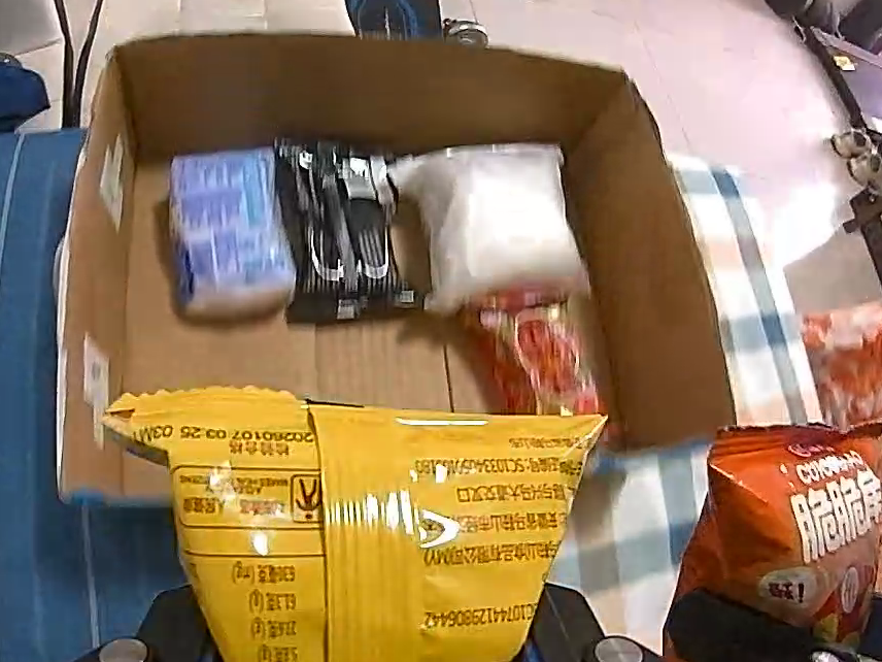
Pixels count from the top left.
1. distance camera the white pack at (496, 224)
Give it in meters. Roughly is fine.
Somewhere near 0.36 meters.
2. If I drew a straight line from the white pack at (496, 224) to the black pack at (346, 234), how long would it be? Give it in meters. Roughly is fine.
I'd say 0.09 meters.
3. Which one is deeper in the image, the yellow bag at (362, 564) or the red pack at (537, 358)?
My answer is the red pack.
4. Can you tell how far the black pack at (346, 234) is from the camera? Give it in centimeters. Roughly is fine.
I'd say 39 centimeters.
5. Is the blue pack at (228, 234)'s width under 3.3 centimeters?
no
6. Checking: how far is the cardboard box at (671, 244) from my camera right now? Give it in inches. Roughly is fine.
Roughly 14 inches.
